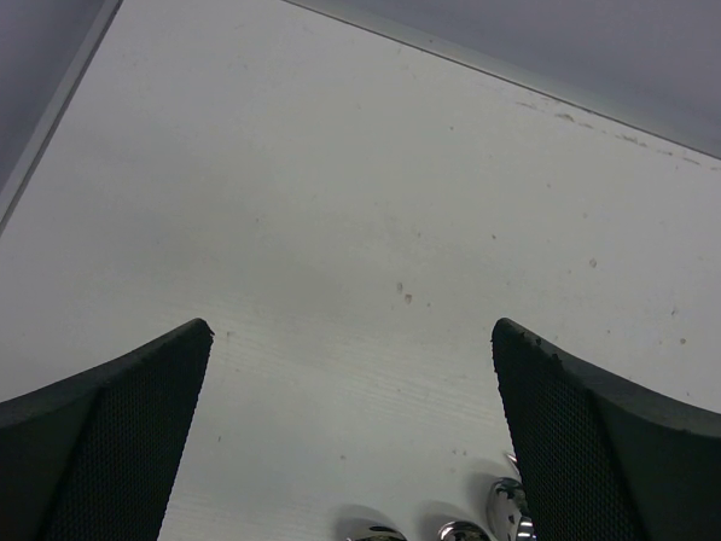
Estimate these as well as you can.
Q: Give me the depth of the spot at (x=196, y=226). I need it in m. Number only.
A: 0.373
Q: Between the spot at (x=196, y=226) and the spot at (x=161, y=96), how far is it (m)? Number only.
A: 0.121
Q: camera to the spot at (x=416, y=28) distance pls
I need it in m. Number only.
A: 0.463
